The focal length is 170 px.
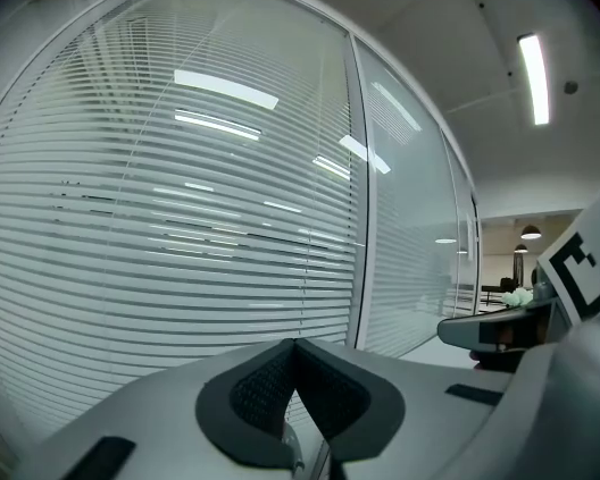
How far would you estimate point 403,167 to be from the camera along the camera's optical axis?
0.563 m

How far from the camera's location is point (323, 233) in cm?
36.2

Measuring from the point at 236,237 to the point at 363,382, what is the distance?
0.266m

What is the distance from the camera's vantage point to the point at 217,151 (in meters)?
0.265

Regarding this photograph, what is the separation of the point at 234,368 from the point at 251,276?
0.228m

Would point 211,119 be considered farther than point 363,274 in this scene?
No

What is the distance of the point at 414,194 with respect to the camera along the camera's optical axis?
1.894ft

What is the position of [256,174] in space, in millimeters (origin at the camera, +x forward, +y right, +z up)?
(300, -79, 121)

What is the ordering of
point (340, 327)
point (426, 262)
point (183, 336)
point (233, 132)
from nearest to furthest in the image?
point (183, 336)
point (233, 132)
point (340, 327)
point (426, 262)

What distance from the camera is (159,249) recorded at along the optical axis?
0.213 m

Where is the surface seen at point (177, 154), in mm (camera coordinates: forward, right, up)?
(232, -196, 143)

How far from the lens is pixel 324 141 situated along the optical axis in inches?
15.12

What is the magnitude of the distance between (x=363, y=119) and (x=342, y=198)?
30.9cm

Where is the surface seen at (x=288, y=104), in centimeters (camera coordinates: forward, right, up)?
(34.3, -2.6, 31.1)

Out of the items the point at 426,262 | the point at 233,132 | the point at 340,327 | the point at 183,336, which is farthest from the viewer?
the point at 426,262

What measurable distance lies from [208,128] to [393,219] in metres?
0.518

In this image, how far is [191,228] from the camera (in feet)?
0.787

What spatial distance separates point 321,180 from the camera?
1.209 ft

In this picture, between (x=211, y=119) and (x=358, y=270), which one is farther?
(x=358, y=270)

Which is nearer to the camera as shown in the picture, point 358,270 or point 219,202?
point 219,202

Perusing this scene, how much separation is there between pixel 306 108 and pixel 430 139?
0.899 metres

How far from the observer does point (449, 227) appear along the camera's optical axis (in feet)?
2.527

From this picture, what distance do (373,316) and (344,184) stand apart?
0.349 metres
